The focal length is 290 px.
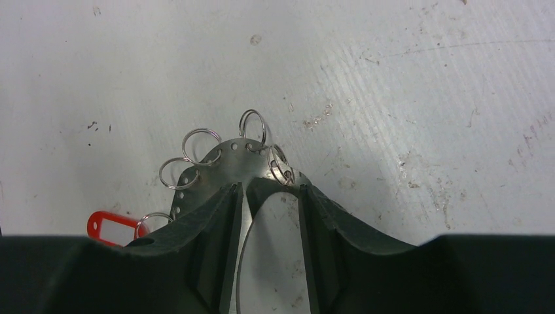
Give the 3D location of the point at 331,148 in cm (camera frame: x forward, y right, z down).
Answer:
(15.5, 3.0, -0.4)

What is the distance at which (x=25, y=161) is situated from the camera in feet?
0.703

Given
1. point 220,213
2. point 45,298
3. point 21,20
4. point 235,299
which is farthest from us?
point 21,20

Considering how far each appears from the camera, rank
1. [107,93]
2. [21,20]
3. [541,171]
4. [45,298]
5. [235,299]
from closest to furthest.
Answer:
[45,298] < [541,171] < [235,299] < [107,93] < [21,20]

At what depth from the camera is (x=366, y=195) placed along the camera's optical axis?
14.9 cm

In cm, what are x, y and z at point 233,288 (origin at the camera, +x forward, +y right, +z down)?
(16.5, -2.4, 7.7)

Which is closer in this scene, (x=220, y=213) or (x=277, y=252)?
(x=220, y=213)

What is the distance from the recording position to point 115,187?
0.626 ft

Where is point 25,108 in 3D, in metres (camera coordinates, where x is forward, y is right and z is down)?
(0.217, -0.193, -0.037)

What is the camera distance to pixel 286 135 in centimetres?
16.2

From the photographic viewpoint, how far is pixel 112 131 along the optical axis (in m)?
0.194

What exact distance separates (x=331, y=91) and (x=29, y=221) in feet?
0.777

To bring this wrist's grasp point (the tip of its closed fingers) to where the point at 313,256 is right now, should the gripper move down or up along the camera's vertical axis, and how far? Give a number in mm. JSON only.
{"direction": "down", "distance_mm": 18}

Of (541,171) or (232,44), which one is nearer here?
(541,171)

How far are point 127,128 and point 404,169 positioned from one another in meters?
0.173

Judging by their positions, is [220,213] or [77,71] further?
[77,71]

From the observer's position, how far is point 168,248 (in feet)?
0.221

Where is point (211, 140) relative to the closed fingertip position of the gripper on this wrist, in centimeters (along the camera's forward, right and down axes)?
(2.4, -3.6, -2.8)

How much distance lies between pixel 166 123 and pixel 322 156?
10.2cm

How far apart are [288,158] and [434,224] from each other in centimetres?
8.1

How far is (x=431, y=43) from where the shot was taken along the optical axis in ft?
0.474

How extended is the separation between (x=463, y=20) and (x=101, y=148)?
231mm

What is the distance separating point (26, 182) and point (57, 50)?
0.103m

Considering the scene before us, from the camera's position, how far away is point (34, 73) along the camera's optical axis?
0.216 metres

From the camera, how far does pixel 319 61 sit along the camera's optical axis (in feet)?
0.522

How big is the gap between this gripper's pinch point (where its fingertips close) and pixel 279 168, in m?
0.017

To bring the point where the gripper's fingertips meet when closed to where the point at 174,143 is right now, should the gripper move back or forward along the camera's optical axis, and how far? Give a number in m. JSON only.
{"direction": "forward", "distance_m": 0.031}
